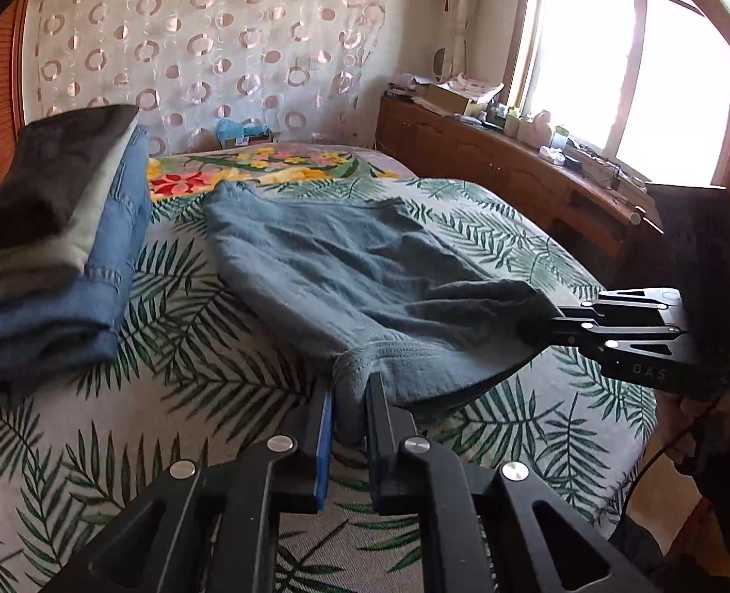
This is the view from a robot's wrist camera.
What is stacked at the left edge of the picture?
Folded clothes
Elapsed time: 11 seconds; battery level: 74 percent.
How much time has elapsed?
The elapsed time is 11 seconds.
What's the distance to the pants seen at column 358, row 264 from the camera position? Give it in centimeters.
25.6
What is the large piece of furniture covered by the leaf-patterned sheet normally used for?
It is normally used for sleeping or resting on.
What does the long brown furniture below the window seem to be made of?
Wood
